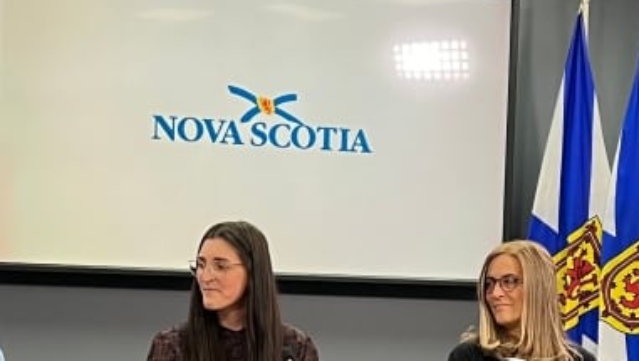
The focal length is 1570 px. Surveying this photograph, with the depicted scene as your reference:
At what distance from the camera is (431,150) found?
19.2ft

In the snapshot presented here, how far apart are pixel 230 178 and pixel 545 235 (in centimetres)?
122

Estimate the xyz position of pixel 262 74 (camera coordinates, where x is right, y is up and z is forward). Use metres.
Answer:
(-0.21, 0.38, 5.65)

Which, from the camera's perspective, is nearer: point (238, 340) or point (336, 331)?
point (238, 340)

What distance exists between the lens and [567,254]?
5.87 metres

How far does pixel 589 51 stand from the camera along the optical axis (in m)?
6.21

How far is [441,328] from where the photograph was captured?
5.93m

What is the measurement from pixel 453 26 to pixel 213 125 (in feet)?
3.32

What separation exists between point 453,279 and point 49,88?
165 centimetres

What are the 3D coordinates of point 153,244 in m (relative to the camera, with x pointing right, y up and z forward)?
(-0.58, -0.22, 5.45)

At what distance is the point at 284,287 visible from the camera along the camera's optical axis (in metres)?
5.69

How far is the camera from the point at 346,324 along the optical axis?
5.78 metres

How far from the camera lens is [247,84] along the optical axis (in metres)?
5.63

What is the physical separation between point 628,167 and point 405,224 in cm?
91

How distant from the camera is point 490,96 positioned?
5.94 m

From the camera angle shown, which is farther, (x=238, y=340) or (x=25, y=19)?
(x=25, y=19)

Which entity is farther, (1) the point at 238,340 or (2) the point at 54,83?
(2) the point at 54,83

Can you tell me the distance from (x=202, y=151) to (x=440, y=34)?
1.03 metres

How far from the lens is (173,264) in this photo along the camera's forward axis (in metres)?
5.47

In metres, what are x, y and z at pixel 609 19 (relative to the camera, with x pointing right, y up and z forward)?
(1.15, 0.64, 6.24)

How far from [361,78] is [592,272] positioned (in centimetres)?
113
